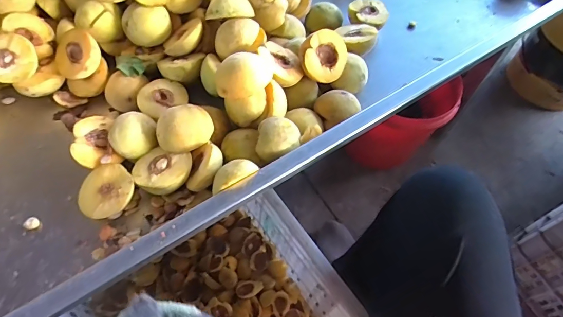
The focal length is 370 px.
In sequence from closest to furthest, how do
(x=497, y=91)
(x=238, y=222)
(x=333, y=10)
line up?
1. (x=333, y=10)
2. (x=238, y=222)
3. (x=497, y=91)

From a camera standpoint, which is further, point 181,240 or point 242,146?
point 242,146

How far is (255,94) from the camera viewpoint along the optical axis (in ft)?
1.51

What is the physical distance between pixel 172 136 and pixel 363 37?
0.33 meters

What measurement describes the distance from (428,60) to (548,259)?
471mm

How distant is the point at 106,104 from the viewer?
1.728 feet

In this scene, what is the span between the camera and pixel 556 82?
1.06 m

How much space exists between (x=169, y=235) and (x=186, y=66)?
24.0 centimetres

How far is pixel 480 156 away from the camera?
1.14 m

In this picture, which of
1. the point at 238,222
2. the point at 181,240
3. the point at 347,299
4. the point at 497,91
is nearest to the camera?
the point at 181,240

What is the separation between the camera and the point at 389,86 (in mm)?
602

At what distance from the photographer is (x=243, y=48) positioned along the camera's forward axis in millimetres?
507

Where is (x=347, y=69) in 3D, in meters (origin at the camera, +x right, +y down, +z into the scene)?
(0.095, -0.128, 0.537)

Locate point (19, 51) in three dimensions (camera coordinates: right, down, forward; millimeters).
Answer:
(-331, -135, 471)

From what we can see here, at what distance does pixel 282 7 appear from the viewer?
550mm

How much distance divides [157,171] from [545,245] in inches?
29.14

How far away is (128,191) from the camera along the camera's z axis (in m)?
0.42

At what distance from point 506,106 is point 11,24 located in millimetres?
1262

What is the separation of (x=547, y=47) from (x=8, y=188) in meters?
1.25

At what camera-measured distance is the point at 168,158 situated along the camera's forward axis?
0.44 meters

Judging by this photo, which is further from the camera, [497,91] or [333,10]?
[497,91]

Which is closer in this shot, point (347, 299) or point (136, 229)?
point (136, 229)

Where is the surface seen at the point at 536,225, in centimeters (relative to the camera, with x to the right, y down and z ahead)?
(53.5, 14.1, 78.2)
